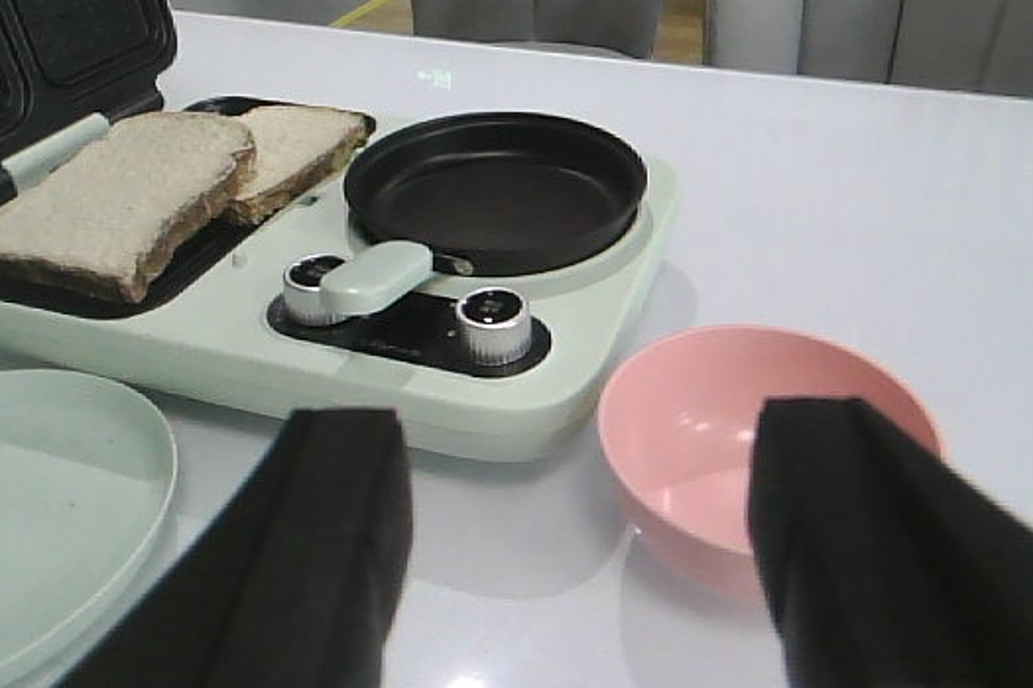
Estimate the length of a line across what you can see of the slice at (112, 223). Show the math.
Physical size ≈ 13.3 cm
Edge pixels: (32, 280), (247, 128)
Size in the image = √((247 - 32)² + (280 - 128)²) = 263 px
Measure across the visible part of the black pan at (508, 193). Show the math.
Physical size ≈ 15.9 cm
Edge pixels: (345, 193), (642, 193)
Size in the image = 642 - 345 = 297 px
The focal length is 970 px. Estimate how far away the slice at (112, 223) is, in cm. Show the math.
Depth = focal length · physical size / size in the image = 970 · 13.3 / 263 = 49.1 cm
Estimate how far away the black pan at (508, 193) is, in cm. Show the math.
Depth = focal length · physical size / size in the image = 970 · 15.9 / 297 = 51.9 cm
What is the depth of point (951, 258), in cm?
60.6
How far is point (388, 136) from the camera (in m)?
0.57
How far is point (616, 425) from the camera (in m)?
0.39
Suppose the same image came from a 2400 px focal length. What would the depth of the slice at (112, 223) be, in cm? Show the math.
Depth = focal length · physical size / size in the image = 2400 · 13.3 / 263 = 121.4 cm
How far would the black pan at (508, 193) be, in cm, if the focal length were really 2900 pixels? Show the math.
Depth = focal length · physical size / size in the image = 2900 · 15.9 / 297 = 155.3 cm
